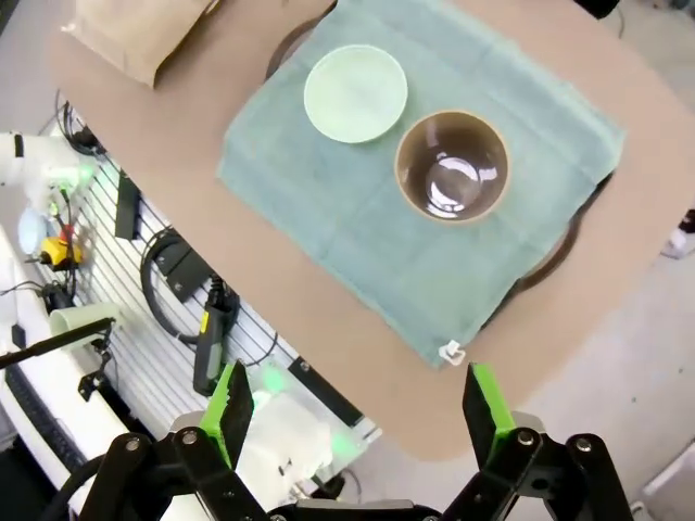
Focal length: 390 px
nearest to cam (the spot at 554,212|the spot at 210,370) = the spot at 554,212
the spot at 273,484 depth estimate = 47.8 centimeters
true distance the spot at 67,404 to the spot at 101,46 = 85.1 centimeters
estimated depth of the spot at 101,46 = 54.3 centimeters
